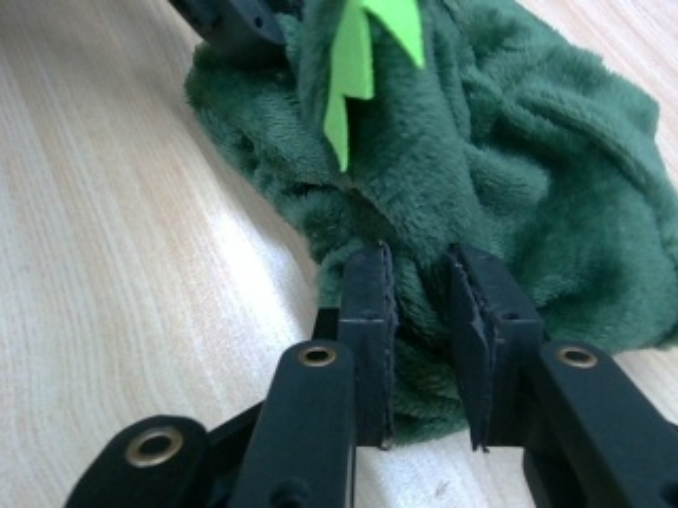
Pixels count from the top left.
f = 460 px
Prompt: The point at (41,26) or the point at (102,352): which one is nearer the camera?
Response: point at (102,352)

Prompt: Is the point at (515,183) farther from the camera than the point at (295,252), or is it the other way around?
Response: point at (295,252)

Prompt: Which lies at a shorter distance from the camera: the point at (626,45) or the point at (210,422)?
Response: point at (210,422)

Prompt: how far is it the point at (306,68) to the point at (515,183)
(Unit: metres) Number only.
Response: 0.067

